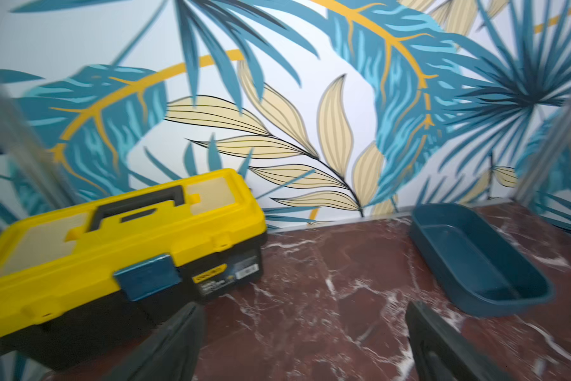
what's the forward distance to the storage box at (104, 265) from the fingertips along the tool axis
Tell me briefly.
Estimated 5.5 inches.

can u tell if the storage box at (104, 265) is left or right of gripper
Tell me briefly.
Left for the storage box at (104, 265).

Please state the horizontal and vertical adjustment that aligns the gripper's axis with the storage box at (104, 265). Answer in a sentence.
It's 10.1 inches left and 4.6 inches down in the gripper's frame.

